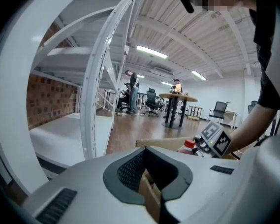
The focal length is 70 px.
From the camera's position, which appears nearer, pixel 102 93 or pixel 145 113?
pixel 102 93

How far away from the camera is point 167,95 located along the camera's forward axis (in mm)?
1486

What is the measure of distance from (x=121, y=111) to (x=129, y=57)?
297.9 cm

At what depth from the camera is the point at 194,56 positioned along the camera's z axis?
222.9cm

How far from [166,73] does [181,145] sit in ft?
15.70

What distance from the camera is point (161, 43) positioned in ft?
7.00

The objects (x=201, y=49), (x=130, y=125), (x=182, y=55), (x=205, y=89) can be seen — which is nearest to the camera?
(x=130, y=125)

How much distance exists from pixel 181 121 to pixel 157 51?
93.47 inches

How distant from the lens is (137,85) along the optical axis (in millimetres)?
2612

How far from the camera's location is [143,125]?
62.14 inches

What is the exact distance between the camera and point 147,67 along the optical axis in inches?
161.37

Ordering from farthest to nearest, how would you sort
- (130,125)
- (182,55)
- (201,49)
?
(182,55)
(201,49)
(130,125)

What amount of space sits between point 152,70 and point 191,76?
246.0 cm

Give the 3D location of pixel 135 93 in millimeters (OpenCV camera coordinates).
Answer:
(-164, -688, 2607)

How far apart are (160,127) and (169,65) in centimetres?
340.9

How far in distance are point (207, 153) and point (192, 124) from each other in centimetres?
266.2

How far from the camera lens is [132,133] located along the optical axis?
108.8 centimetres

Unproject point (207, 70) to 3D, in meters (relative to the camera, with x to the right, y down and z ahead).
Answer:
(3.720, -2.259, 2.766)

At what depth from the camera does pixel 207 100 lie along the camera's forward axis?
3490mm

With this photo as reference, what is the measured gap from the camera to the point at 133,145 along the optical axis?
77.8 cm

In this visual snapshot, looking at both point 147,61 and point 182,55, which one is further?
point 147,61

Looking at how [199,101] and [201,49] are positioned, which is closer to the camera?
[201,49]

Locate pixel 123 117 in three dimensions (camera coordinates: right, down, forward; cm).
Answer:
(-42.2, 15.5, 191.9)
